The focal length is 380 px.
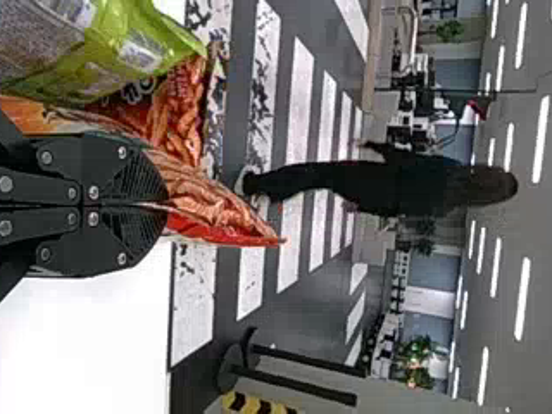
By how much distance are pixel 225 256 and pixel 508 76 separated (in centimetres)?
858.1

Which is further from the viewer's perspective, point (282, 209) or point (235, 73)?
point (282, 209)

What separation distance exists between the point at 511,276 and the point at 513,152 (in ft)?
8.18

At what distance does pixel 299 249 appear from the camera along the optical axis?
3792mm

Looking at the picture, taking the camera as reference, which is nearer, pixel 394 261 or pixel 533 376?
pixel 533 376

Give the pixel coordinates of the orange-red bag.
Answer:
(216,214)

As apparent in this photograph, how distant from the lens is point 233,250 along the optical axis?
2531 millimetres

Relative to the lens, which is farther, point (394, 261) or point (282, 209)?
point (394, 261)

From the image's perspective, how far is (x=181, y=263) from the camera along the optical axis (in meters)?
2.00

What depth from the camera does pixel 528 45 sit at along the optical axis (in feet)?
22.24

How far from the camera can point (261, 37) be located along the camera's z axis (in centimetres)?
259.2

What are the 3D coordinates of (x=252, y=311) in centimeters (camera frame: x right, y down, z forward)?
(-17.8, 80.6, 289.9)

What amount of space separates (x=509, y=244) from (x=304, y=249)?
4.95 meters

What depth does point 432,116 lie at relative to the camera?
1002.0 cm

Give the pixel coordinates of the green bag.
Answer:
[92, 47]

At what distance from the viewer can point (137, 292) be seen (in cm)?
62.4

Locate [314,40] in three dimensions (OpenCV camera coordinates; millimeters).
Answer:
(380, -1630, 3630)

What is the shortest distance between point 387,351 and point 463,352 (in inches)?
102.79

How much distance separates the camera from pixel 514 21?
26.777ft
